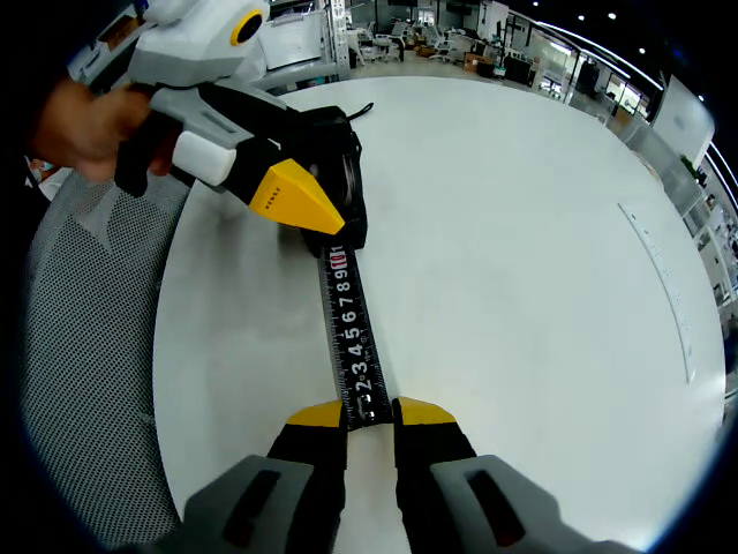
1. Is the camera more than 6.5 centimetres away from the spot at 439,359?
yep
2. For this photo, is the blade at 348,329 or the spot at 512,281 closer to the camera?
the blade at 348,329
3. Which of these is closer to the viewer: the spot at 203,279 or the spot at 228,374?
the spot at 228,374
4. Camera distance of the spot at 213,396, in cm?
approximately 12.7 centimetres
